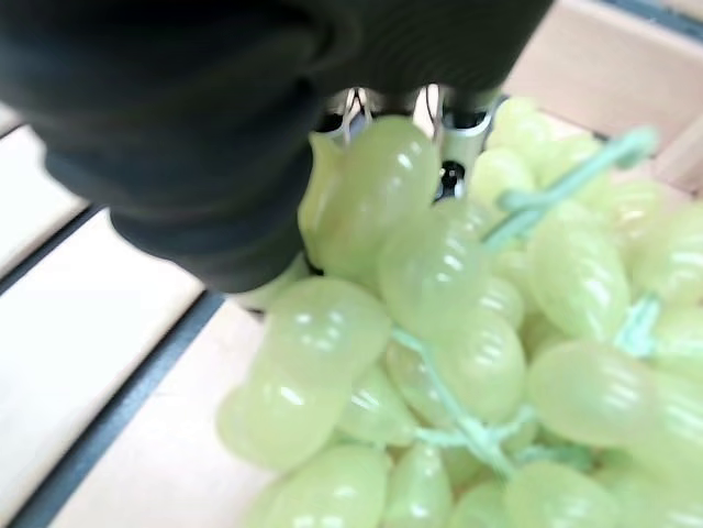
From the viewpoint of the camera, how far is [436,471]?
0.096 m

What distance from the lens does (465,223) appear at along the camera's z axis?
0.094 meters

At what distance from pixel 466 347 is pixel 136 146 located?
3.35 inches

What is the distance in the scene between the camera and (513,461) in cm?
9.5

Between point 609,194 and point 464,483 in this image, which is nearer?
point 464,483

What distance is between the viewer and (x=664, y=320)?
0.101 metres

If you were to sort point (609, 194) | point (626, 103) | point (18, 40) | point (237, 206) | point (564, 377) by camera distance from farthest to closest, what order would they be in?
point (626, 103)
point (609, 194)
point (564, 377)
point (237, 206)
point (18, 40)

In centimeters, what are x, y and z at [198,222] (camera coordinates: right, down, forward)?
(-2.5, -1.1, 6.3)

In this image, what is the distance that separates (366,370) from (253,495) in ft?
0.201

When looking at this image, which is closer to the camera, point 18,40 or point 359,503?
point 18,40

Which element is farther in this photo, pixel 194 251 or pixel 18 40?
pixel 194 251

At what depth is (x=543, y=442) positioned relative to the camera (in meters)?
0.097

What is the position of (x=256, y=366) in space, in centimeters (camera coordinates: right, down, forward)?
(-2.1, 2.3, 9.3)

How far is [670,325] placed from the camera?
0.099 m

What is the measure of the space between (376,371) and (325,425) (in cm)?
2.1

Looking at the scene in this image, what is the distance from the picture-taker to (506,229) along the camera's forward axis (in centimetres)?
10.8

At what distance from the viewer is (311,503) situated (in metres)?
0.087

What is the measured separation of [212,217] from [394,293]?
0.165 ft

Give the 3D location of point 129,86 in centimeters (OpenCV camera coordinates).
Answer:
(-2.4, -2.3, 4.0)

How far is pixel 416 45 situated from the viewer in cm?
5.9

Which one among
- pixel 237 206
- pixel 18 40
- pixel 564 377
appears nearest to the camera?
pixel 18 40

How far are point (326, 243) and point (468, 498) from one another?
0.264ft

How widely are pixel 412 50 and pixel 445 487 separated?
4.11 inches
